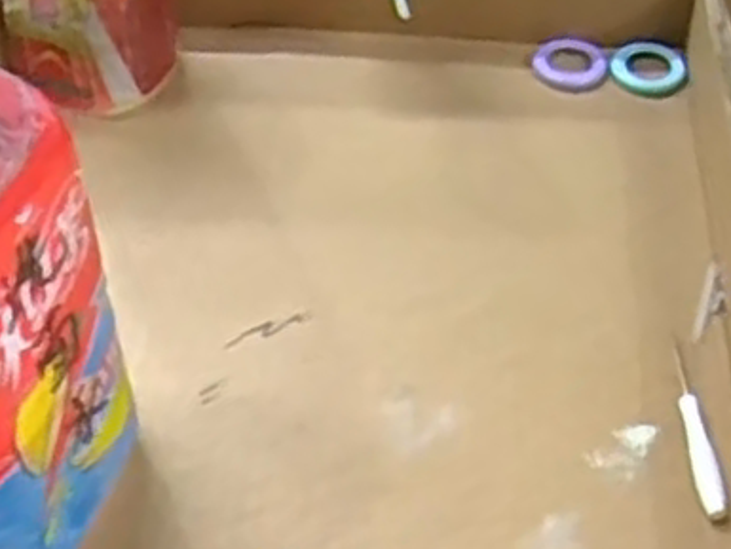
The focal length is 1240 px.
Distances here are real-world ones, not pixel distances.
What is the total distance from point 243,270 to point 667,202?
0.631 ft

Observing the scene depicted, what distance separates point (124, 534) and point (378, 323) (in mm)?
126

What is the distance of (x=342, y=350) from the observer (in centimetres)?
50.7

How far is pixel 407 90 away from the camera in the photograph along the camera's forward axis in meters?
0.602

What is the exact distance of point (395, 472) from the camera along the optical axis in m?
0.471

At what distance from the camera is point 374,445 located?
478mm

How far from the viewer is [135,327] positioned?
0.525 meters

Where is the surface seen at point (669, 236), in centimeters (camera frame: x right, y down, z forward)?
(13.5, -1.6, 54.4)

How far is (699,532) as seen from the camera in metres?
0.450

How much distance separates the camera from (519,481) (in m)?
0.464

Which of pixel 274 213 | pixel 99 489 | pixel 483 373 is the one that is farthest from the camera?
pixel 274 213

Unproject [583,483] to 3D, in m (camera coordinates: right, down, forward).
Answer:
(0.081, 0.077, 0.460)

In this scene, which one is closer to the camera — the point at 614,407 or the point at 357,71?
the point at 614,407

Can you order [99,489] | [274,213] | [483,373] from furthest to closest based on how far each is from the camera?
[274,213], [483,373], [99,489]

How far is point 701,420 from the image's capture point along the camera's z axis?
47.2 cm

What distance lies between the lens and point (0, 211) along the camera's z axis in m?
0.344

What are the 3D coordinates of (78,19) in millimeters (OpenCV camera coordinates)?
(-127, -113, 562)

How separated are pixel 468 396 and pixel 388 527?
60 mm

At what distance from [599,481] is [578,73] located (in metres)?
0.235

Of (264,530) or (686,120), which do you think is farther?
(686,120)

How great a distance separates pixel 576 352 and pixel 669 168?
119mm

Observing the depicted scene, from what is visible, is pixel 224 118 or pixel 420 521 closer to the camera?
pixel 420 521

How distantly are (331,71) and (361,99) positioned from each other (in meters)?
0.026
